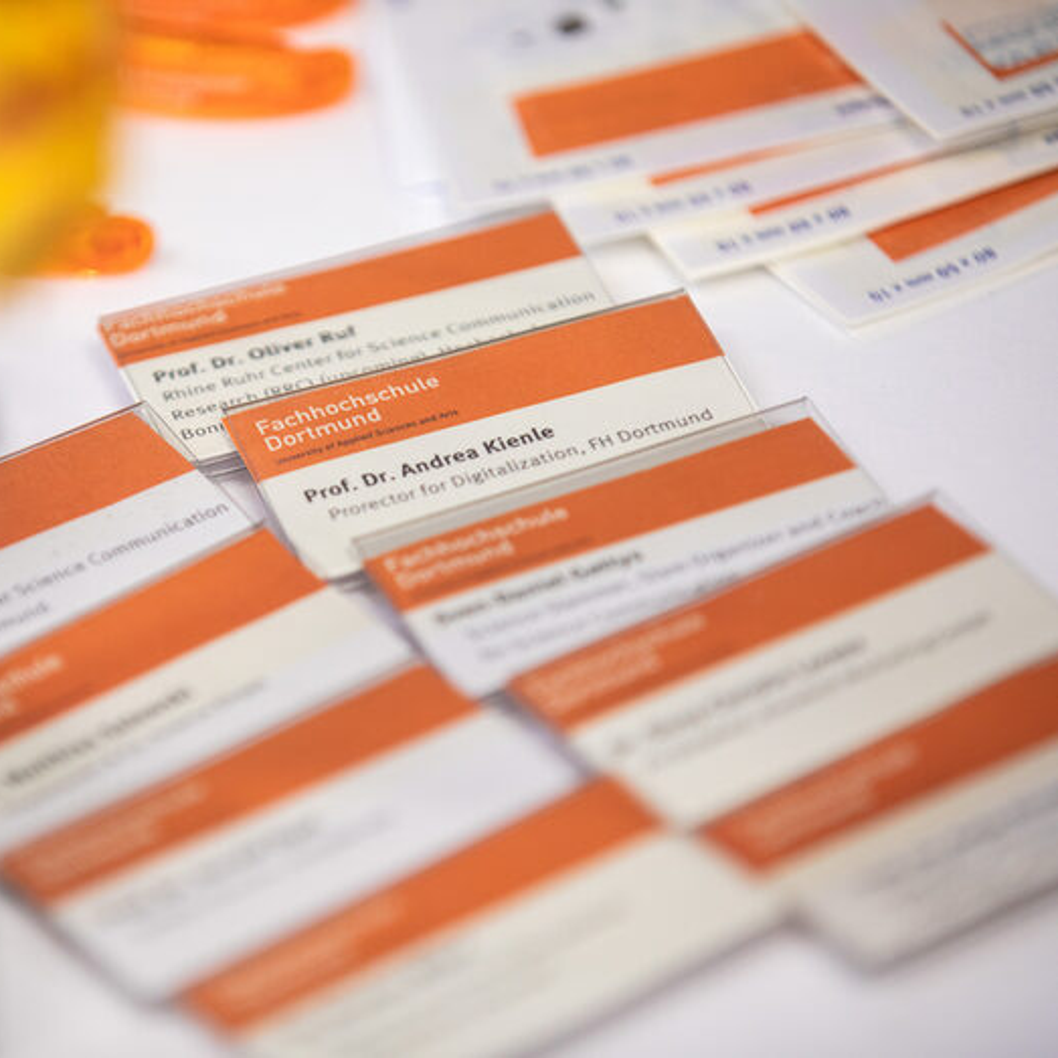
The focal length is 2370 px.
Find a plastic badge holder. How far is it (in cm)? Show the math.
Pixel: (615, 543)
Endpoints: (397, 611), (854, 462)
Apparent size = √((854 − 397)² + (611 − 462)²) = 481 px
True size ≈ 8.2 cm
Distance from the camera = focal length × true size / apparent size = 2370 × 8.2 / 481 = 40.4 cm
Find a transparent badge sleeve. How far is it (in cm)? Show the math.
Pixel: (478, 423)
Endpoints: (259, 488), (725, 355)
Apparent size = √((725 − 259)² + (488 − 355)²) = 485 px
True size ≈ 8.8 cm
Distance from the camera = focal length × true size / apparent size = 2370 × 8.8 / 485 = 43.0 cm
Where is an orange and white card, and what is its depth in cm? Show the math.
Pixel: (282, 830)
Endpoints: (55, 919), (529, 733)
Apparent size = √((529 − 55)² + (919 − 733)²) = 509 px
True size ≈ 7.9 cm
Distance from the camera = focal length × true size / apparent size = 2370 × 7.9 / 509 = 36.8 cm
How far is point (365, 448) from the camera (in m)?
0.42
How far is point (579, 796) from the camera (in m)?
0.37
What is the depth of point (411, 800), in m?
0.37
